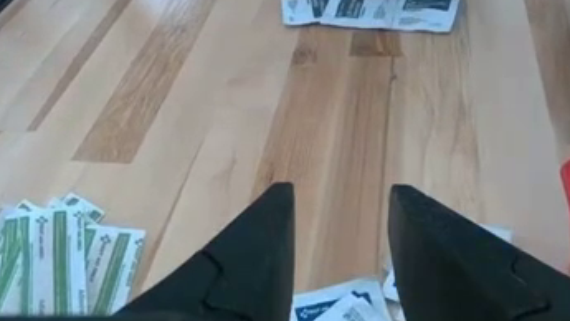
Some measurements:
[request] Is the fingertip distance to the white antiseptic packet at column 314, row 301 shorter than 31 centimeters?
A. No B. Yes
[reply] B
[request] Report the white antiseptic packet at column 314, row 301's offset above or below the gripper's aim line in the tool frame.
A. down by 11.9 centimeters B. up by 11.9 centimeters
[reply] A
